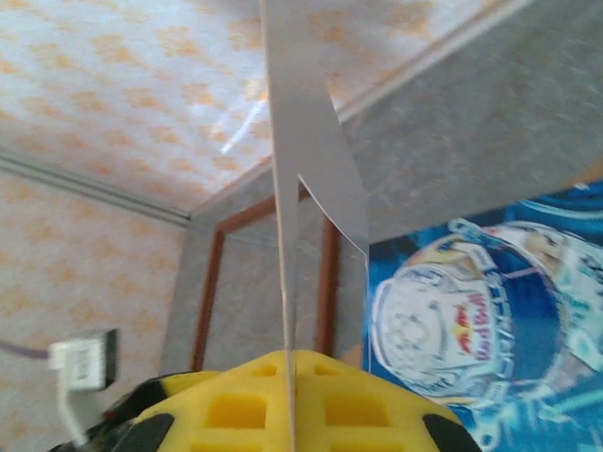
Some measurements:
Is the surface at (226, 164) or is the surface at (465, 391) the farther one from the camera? the surface at (226, 164)
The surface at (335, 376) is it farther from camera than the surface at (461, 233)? nope
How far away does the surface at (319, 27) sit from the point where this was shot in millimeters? 454 mm
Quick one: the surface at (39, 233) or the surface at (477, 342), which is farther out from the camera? the surface at (39, 233)
